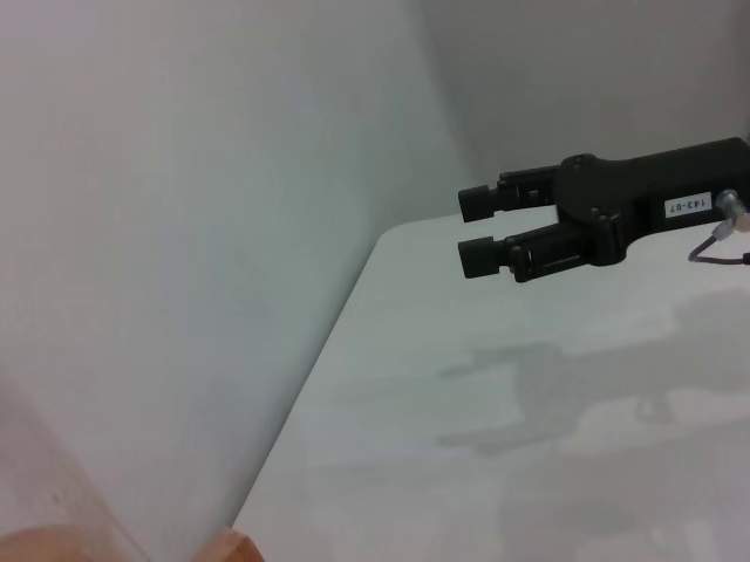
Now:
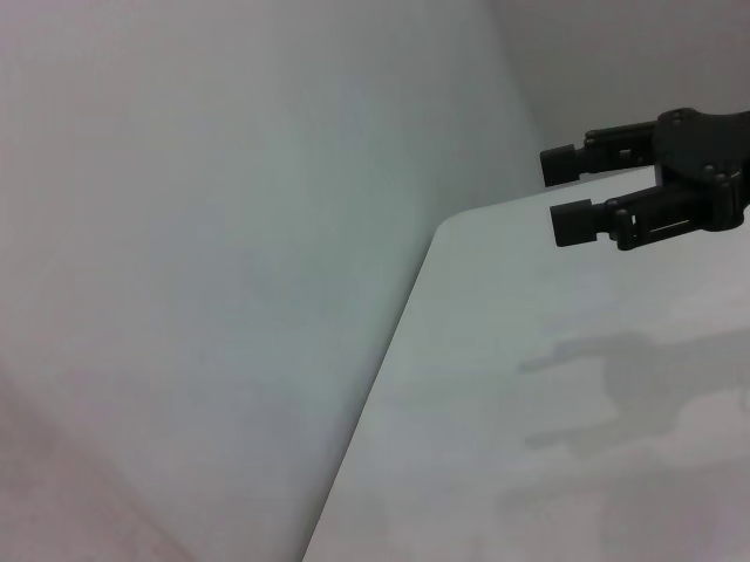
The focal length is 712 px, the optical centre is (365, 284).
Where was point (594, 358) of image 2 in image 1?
[507, 368]
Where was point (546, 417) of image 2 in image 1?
[460, 420]
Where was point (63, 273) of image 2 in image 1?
out of view
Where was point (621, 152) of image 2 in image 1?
[530, 193]
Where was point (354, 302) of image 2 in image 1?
[293, 307]
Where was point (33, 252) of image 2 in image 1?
out of view
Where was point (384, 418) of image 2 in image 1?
[315, 416]
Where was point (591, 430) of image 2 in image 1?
[497, 433]
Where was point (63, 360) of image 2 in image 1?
out of view
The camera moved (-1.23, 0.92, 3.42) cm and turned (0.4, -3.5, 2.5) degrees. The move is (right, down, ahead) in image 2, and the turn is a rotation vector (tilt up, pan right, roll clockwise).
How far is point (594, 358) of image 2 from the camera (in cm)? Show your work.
In image 1: (507, 368)
Lens distortion: small
Without the rotation = (507, 368) rotated by (-0.4, 3.5, -2.5) degrees = (557, 367)
Disparity in x = 557 - 594 = -37 px
Pixels from centre = 557 - 365 = 192 px
Depth = (focal length * move right - pixels from centre * move ahead) / disparity = (712 * (-1.23) - 192 * 3.42) / (-37) = (-875.76 - 656.64) / (-37) = -1532.4 / (-37) = 41.4 cm
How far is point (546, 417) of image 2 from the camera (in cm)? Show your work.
In image 1: (460, 420)
Lens distortion: small
Without the rotation = (460, 420) rotated by (-0.4, 3.5, -2.5) degrees = (511, 421)
Disparity in x = 511 - 546 = -35 px
Pixels from centre = 511 - 365 = 146 px
Depth = (focal length * move right - pixels from centre * move ahead) / disparity = (712 * (-1.23) - 146 * 3.42) / (-35) = (-875.76 - 499.32) / (-35) = -1375.08 / (-35) = 39.3 cm
